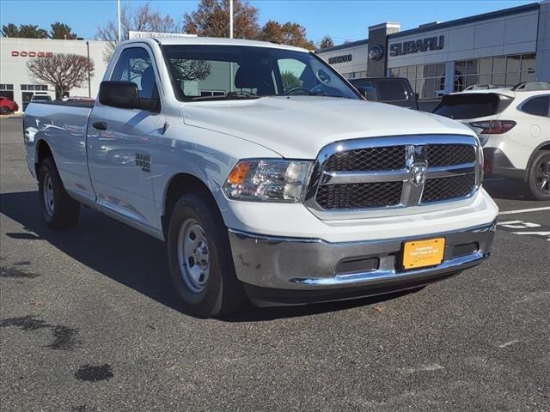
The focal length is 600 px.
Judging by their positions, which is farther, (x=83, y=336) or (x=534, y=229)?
(x=534, y=229)

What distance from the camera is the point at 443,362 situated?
348 centimetres

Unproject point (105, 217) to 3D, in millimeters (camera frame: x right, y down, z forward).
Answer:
(-2247, 154, 7898)

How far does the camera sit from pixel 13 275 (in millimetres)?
5359

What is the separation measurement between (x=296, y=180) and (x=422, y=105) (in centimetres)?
3027

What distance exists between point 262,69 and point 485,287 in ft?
8.74

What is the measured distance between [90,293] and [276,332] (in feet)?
5.65

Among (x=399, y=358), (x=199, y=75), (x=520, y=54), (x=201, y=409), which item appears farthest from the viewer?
(x=520, y=54)

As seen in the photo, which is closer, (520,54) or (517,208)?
(517,208)

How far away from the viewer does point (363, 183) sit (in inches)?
142

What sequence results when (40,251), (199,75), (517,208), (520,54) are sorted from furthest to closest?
(520,54), (517,208), (40,251), (199,75)

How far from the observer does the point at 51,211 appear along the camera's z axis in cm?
710

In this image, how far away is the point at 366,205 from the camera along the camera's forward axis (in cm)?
365

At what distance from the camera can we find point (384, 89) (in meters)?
15.2

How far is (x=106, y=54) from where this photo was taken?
60.4 metres

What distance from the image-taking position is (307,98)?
4.91 meters

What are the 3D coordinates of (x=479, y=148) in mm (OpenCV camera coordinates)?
(1414, -396, 4133)

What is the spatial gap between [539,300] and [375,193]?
1.82 meters

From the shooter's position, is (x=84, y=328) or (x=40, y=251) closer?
(x=84, y=328)

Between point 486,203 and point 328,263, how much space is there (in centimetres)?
141

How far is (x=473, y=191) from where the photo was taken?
4.16 metres

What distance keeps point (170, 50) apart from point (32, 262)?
2498mm

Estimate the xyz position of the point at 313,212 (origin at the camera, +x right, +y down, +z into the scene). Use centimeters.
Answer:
(22, 4, 351)
